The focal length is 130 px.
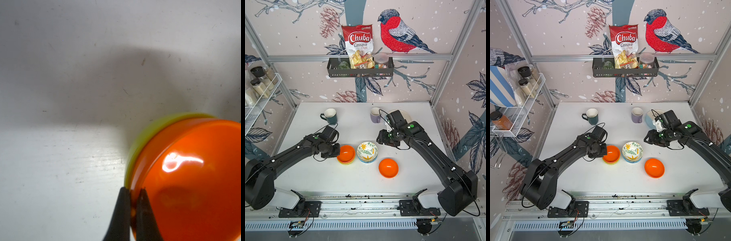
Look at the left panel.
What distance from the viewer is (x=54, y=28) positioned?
0.124 metres

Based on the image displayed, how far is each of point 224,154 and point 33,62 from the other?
188 mm

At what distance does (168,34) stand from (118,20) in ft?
0.172

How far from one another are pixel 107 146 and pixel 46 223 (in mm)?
111

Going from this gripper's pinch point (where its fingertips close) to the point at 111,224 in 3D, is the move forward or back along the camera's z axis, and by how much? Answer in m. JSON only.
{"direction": "back", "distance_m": 0.029}

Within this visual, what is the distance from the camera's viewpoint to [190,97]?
0.152 metres

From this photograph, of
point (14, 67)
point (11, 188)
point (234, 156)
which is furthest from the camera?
point (11, 188)

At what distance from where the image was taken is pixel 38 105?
0.450 ft

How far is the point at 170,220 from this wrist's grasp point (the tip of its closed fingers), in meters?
0.062

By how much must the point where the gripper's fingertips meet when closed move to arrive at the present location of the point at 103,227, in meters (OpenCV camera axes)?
(-0.032, 0.080, 0.084)

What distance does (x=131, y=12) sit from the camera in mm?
127

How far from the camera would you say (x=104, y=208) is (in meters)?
0.174

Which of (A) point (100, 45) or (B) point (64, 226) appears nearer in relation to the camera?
(A) point (100, 45)

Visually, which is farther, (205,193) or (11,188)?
(11,188)

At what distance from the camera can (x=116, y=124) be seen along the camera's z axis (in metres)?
0.151

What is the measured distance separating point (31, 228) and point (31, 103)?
0.443ft

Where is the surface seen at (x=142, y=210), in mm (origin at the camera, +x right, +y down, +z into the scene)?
(12, 45, 72)

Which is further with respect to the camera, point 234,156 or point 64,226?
point 64,226

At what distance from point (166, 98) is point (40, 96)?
0.128m

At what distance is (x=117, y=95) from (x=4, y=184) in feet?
0.466

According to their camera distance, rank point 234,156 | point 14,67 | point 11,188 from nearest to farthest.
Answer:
point 234,156
point 14,67
point 11,188

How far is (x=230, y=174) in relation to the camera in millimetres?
113

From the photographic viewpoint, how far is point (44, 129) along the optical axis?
14.3cm

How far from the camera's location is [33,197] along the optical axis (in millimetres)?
158

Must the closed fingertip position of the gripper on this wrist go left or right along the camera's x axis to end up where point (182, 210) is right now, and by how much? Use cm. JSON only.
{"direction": "right", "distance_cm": 5.2}

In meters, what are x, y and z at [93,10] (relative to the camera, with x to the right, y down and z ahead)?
(-0.023, -0.094, 0.124)

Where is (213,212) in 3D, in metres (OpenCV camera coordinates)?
(0.088, 0.081, 0.120)
